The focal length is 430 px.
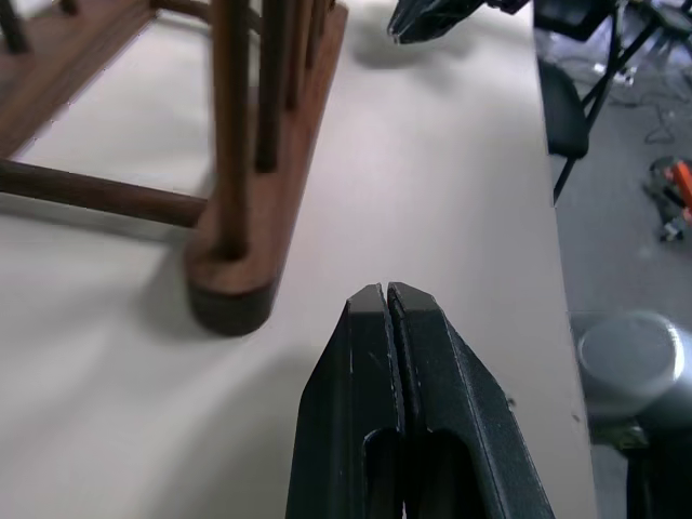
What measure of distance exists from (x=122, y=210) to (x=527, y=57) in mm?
282

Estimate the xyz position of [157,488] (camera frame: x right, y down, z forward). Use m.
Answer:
(-0.038, 0.046, 0.086)

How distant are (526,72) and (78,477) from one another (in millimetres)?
301

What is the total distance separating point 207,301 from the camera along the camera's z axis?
0.106 m

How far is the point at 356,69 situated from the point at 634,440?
301 mm

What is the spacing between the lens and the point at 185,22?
229 mm

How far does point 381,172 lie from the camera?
6.71 inches

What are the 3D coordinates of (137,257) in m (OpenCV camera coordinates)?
(-0.058, -0.001, 0.121)

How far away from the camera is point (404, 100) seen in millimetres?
215

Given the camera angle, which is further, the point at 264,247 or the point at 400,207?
the point at 400,207

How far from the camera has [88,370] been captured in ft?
0.323

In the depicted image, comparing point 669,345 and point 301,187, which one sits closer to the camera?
point 301,187

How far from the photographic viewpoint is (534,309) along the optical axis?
0.455 feet

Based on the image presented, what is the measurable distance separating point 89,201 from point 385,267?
0.297 ft

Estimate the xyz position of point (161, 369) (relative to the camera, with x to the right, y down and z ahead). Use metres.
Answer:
(-0.044, 0.026, 0.102)

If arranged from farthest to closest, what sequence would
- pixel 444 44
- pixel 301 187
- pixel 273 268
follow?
pixel 444 44, pixel 301 187, pixel 273 268

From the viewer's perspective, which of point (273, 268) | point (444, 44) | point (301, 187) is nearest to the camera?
point (273, 268)

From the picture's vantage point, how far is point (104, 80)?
17.9cm

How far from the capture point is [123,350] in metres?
0.103

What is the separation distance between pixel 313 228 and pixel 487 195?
0.078m

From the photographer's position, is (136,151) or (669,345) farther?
(669,345)

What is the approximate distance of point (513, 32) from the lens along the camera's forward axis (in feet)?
1.051

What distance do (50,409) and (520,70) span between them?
29.6 centimetres
